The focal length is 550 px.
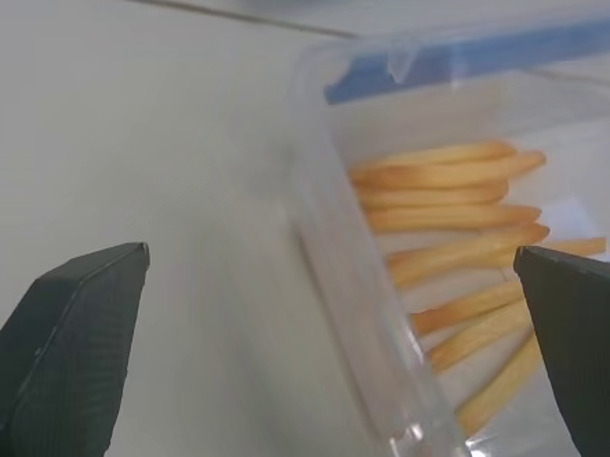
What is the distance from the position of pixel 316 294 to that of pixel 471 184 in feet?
0.241

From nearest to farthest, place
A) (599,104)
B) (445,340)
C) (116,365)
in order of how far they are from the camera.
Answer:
(116,365), (445,340), (599,104)

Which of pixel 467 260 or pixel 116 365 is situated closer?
pixel 116 365

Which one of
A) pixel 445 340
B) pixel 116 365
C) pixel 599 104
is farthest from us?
pixel 599 104

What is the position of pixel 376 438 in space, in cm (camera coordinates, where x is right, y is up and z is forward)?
(2.1, -6.2, 16.2)

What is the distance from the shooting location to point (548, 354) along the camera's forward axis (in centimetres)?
9.3

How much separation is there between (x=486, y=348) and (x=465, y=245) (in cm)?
3.6

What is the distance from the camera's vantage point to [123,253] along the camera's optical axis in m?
0.089

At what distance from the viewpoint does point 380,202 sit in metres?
0.192

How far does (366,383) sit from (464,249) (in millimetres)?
59

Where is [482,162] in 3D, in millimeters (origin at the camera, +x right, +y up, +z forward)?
(68, 25, 208)

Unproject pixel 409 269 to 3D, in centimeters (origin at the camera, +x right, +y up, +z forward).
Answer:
(3.5, -1.4, 18.4)

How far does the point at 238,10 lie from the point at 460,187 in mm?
114

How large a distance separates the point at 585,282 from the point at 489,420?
10.4 centimetres

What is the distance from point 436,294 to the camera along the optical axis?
0.186 meters

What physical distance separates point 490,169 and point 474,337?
0.223ft

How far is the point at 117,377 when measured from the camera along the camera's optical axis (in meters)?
0.085

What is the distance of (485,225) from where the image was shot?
0.199 metres

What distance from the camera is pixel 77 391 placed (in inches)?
2.74

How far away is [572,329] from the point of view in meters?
0.085

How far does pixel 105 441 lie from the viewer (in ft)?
0.263
